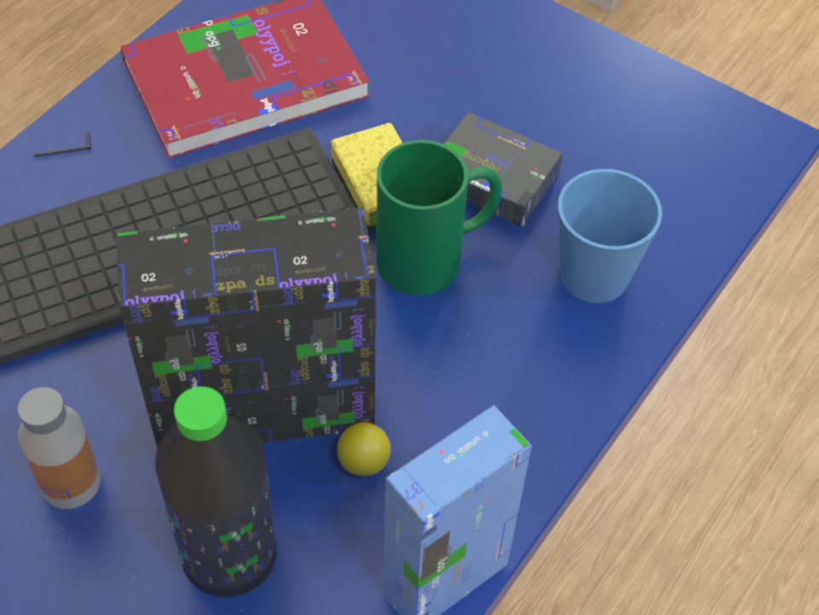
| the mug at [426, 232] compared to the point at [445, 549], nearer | point at [445, 549] |
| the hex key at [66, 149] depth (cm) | 117 |
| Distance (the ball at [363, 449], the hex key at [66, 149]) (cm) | 42 |
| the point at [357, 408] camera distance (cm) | 98 |
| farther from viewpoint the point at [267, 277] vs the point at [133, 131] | point at [133, 131] |
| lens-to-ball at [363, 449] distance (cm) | 96 |
